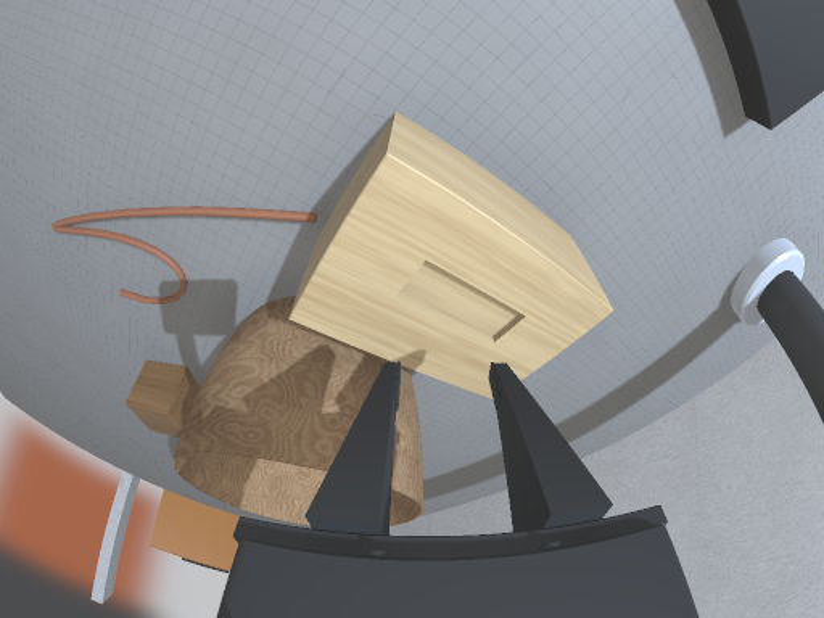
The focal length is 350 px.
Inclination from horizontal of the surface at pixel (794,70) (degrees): 0
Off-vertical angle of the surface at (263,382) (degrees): 3
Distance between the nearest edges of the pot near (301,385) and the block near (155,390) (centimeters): 6.7
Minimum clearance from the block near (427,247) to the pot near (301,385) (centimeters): 2.4
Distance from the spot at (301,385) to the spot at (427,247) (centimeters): 9.4
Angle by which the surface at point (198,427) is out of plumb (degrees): 1
